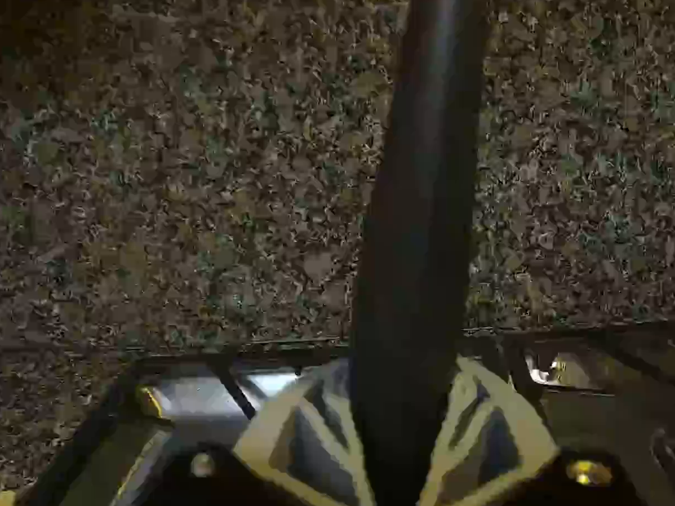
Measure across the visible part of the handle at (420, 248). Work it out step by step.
True size ~ 2.0 cm
Edges: (362, 241), (469, 255)
Size in pixels = sqrt((469 - 362)**2 + (255 - 241)**2) = 108 px
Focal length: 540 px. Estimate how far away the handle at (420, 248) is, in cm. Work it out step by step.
Distance from the camera = focal length * true size / size in pixels = 540 * 2.0 / 108 = 10.0 cm
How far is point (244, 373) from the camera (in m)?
0.421
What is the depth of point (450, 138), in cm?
9.5
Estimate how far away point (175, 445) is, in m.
0.354
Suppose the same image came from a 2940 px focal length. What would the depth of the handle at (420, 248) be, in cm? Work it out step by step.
Distance from the camera = focal length * true size / size in pixels = 2940 * 2.0 / 108 = 54.4 cm
